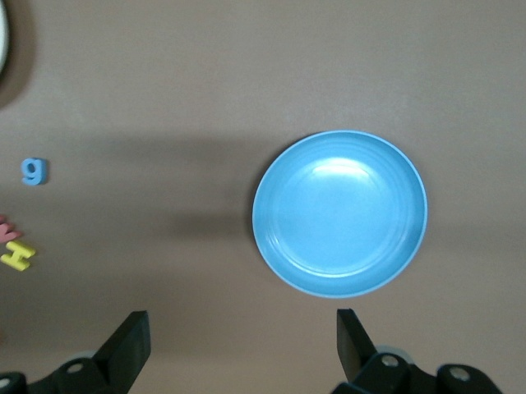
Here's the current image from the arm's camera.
gripper lateral delta to the blue plate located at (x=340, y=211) - Right: 10cm.
approach-axis distance from the gripper tips to the blue plate - 22cm.
the blue plate offset above or below gripper aim (wrist camera) - Up: 2cm.
